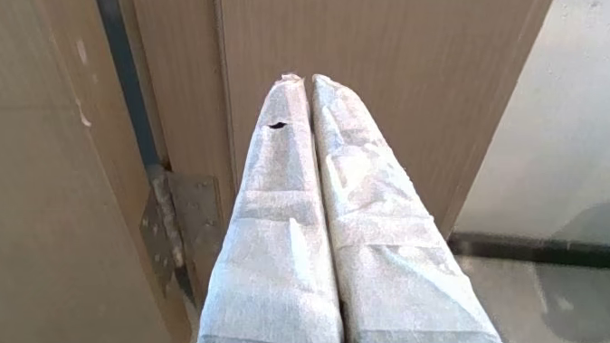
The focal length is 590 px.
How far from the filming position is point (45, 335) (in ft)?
2.151

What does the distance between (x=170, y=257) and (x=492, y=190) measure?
403 mm

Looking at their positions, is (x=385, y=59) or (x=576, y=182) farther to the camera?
(x=576, y=182)

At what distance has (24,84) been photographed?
335 millimetres

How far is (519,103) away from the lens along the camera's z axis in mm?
626

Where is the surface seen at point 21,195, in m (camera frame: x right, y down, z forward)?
(-0.214, 0.019, 0.431)

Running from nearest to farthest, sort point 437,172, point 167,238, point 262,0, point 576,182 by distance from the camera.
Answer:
point 262,0, point 437,172, point 167,238, point 576,182

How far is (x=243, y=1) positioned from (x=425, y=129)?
163 millimetres

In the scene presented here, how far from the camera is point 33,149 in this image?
385 millimetres

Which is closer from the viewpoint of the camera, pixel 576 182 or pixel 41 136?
pixel 41 136

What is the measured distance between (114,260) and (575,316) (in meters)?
0.617

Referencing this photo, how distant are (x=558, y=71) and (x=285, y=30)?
34.5 cm

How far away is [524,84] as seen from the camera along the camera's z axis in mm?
605

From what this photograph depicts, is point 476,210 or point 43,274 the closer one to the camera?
point 43,274

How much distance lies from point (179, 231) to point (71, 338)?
196 mm

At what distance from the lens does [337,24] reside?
356 mm

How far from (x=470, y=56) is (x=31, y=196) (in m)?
0.327

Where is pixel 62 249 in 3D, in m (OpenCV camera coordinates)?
(-0.206, 0.066, 0.493)

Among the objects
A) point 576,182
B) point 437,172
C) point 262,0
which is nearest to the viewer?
point 262,0

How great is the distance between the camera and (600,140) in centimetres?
66.4

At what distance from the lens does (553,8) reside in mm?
533

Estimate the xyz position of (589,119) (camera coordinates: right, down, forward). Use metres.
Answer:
(0.296, -0.056, 0.638)

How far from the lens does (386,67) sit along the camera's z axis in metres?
0.380
